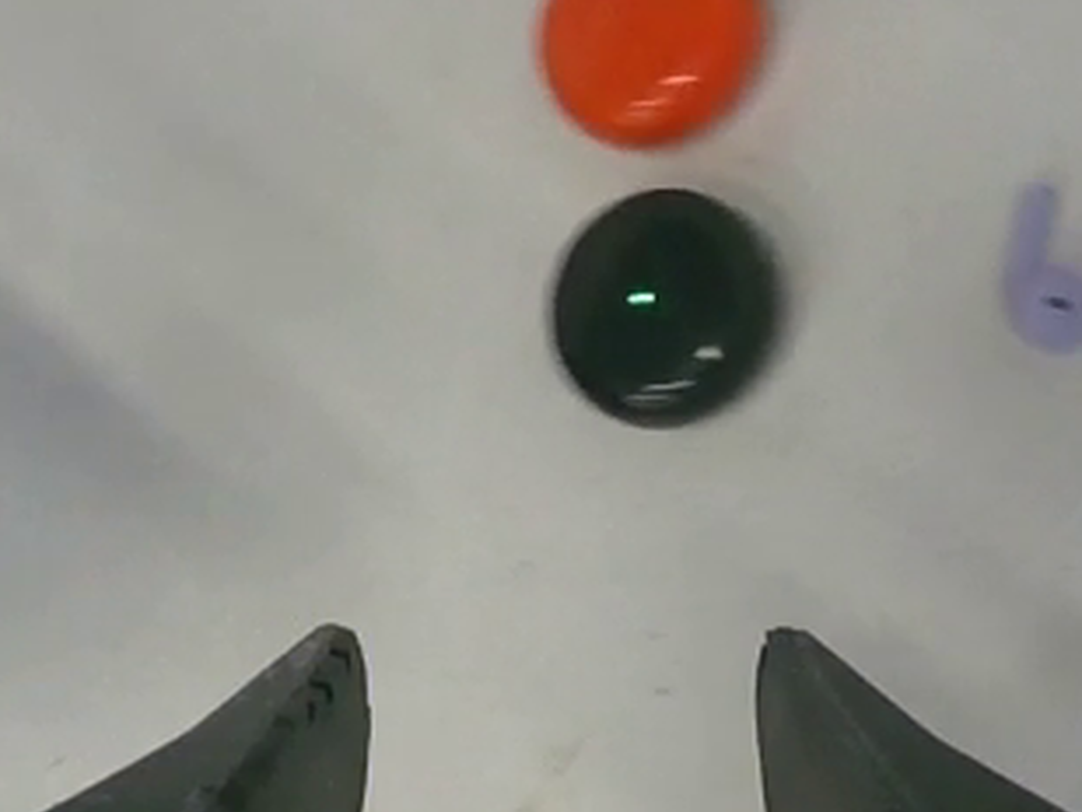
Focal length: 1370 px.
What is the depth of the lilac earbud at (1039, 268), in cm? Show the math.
True size ~ 2.8 cm
Edges: (1016, 219), (1077, 349)
Size in the image = sqrt((1077 - 1016)**2 + (349 - 219)**2) = 144 px
Distance = focal length * true size / size in the image = 1370 * 2.8 / 144 = 26.6 cm
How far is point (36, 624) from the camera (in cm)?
35.9
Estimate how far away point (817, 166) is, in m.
0.28
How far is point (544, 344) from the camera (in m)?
0.30
